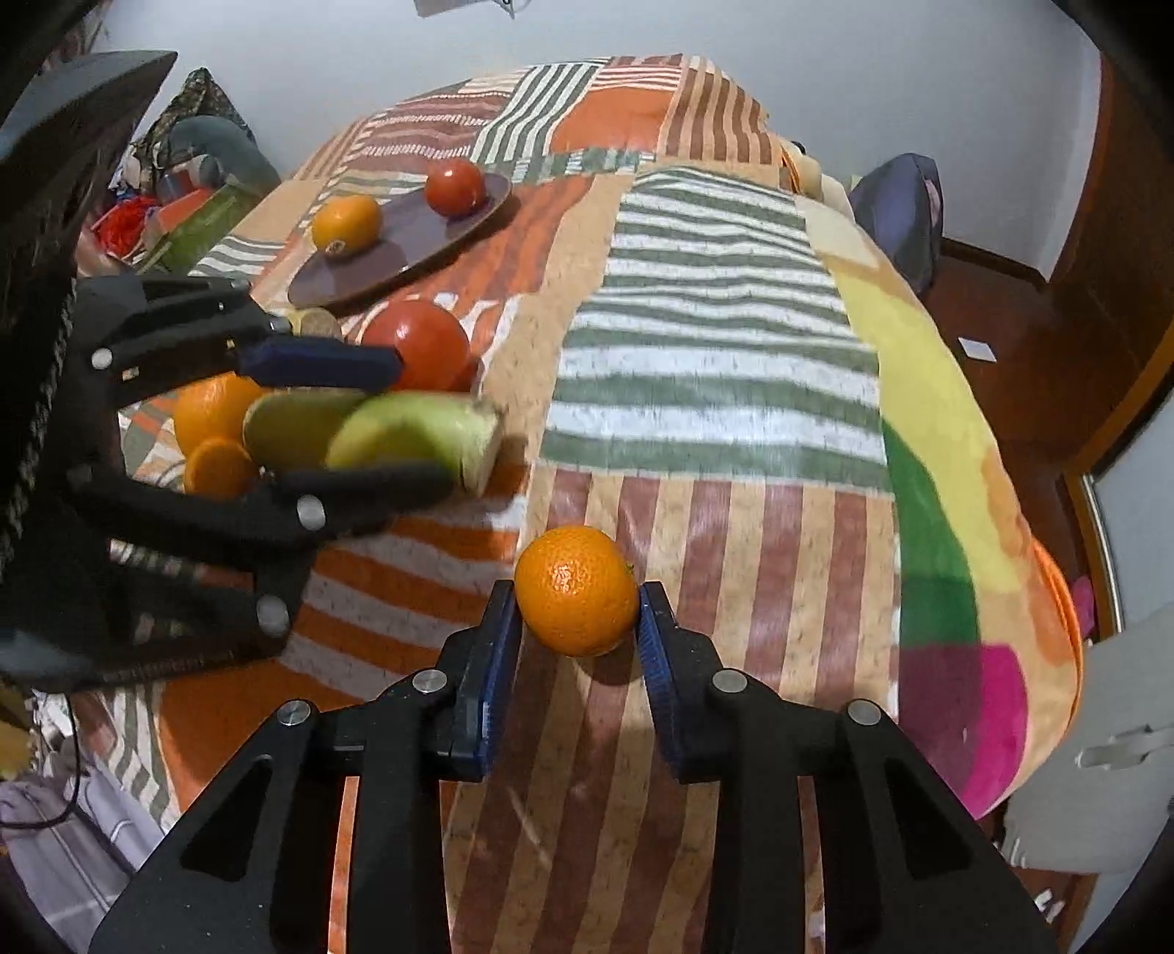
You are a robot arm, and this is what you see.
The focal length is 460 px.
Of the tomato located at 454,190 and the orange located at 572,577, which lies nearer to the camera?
the orange

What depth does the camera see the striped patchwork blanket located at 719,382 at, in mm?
151 mm

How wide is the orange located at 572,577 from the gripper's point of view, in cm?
2.7 cm

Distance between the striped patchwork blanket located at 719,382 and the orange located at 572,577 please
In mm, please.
92 mm

